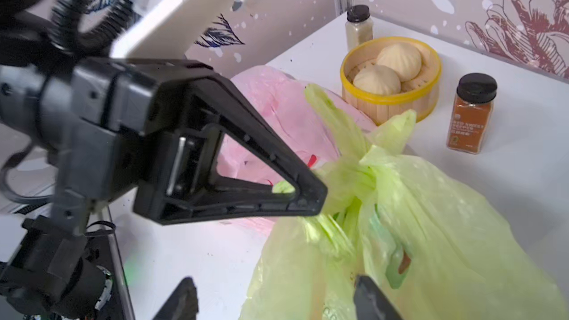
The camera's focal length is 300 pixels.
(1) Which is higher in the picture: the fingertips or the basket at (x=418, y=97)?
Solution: the basket at (x=418, y=97)
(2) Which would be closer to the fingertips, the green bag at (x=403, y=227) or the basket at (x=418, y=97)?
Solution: the green bag
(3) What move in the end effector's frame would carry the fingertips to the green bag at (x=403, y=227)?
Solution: right: 6.8 cm / down: 3.2 cm / forward: 5.7 cm
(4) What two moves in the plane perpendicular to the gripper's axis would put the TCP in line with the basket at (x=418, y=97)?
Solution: right: 22.1 cm / down: 9.1 cm
